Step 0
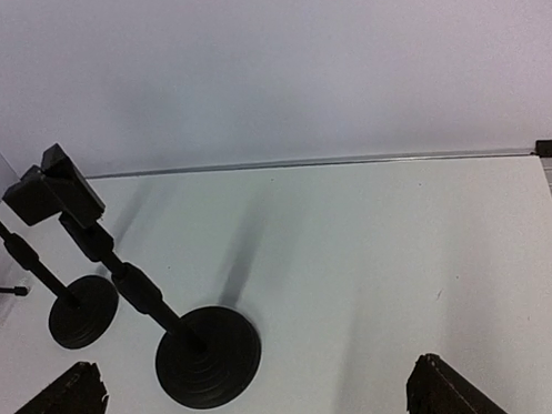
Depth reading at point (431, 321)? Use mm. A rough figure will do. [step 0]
316mm, roughly.
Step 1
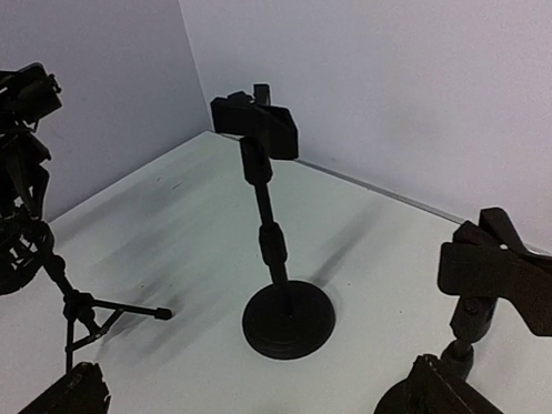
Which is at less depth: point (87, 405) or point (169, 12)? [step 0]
point (87, 405)
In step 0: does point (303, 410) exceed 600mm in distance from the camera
no
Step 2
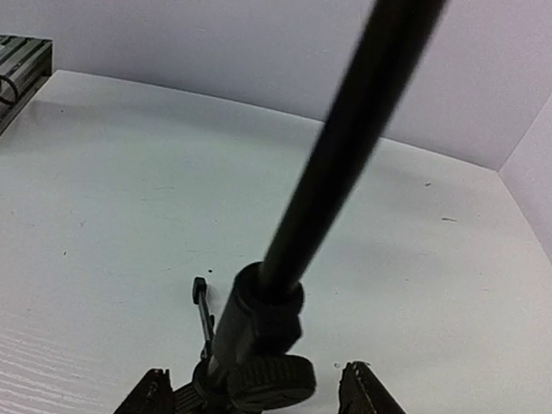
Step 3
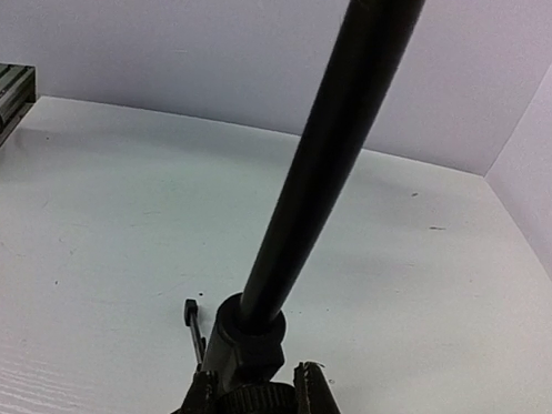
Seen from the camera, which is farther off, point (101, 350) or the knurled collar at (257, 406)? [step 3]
Point (101, 350) is more distant.
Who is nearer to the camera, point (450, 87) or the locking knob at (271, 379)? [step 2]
The locking knob at (271, 379).
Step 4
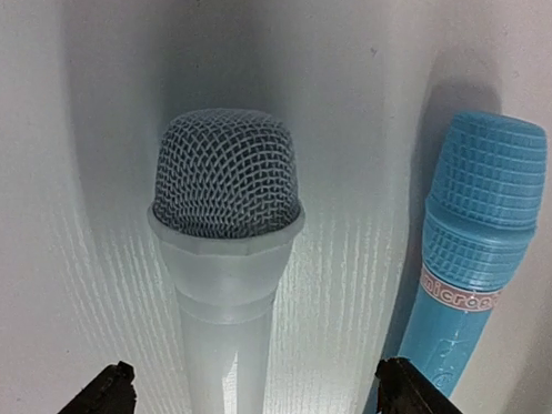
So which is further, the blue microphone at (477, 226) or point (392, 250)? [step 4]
Point (392, 250), by depth.
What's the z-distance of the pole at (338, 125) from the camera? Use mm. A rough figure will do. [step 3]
Its depth is about 58mm.
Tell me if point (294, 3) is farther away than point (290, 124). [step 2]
no
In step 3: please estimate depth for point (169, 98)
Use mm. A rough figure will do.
About 476mm from the camera.
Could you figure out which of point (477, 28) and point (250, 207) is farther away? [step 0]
The farther one is point (250, 207).
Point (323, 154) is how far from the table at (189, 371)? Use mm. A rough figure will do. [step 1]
They're about 460mm apart.
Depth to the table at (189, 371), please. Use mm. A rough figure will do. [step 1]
409mm, roughly.
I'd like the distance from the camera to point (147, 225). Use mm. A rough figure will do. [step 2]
Around 301mm.
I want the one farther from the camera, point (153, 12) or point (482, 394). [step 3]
Looks like point (153, 12).
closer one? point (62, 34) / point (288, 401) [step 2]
Point (288, 401) is closer.
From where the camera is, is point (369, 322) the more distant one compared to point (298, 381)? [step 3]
yes
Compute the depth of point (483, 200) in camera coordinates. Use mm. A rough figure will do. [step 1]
It's 507mm away.
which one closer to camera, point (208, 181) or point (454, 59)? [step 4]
Point (208, 181) is nearer the lens.
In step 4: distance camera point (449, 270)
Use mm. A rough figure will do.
Depth: 129mm.
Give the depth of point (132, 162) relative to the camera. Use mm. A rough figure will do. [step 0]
It's 678mm away.
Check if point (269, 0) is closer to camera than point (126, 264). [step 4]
yes
